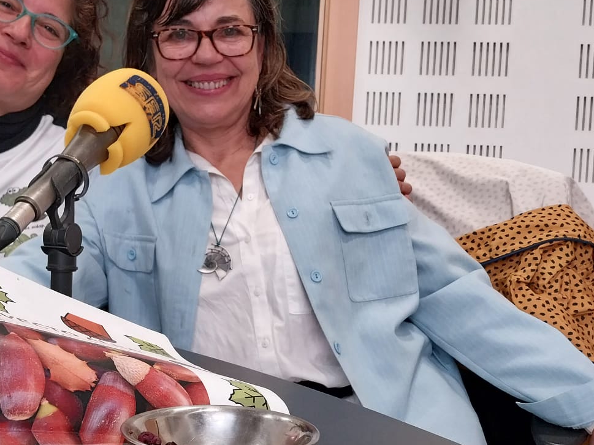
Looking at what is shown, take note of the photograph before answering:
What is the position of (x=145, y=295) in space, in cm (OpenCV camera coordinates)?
(-27, 13, 151)

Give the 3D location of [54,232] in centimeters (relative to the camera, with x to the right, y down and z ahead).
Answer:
(-27, 1, 96)

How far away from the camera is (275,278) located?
1478 millimetres

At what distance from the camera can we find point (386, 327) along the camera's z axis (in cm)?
142

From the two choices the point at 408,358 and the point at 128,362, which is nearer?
the point at 128,362

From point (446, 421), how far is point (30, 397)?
30.2 inches

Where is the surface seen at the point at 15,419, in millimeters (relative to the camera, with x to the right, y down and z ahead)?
(-250, 175, 744)

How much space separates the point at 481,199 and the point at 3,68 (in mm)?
1029

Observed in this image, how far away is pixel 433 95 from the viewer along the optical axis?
2666mm

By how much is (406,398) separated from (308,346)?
188 millimetres

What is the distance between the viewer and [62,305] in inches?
36.2

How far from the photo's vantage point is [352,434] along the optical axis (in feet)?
2.68

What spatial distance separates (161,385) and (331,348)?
0.65 metres

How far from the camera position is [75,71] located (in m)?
2.02

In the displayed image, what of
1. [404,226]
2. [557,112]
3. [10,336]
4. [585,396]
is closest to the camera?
[10,336]

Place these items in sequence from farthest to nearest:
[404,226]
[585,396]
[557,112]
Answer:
[557,112]
[404,226]
[585,396]

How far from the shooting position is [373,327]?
1426 mm

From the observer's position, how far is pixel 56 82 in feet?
6.65

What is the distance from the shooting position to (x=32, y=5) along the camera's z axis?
72.2 inches

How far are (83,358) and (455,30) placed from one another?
208 centimetres

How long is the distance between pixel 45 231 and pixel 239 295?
56cm
